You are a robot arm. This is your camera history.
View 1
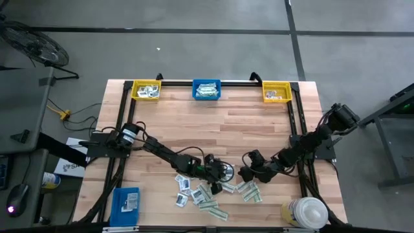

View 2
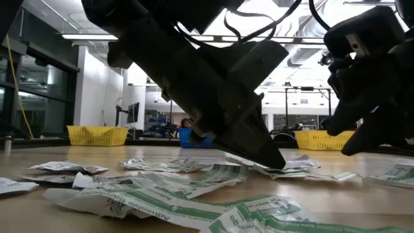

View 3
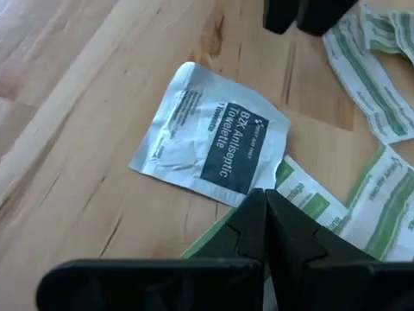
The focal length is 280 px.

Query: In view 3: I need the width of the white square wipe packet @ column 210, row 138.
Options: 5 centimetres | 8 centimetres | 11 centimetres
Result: 5 centimetres
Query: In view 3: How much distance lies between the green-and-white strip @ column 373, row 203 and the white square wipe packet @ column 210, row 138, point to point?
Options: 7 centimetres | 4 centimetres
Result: 7 centimetres
